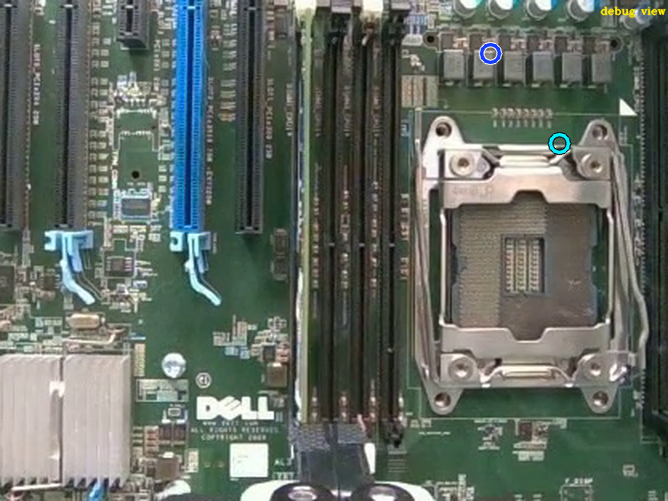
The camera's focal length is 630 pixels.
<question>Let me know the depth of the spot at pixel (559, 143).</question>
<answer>23.0 centimeters</answer>
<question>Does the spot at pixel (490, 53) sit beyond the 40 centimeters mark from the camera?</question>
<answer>No</answer>
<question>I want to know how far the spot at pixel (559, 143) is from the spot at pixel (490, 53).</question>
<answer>4.1 centimeters</answer>
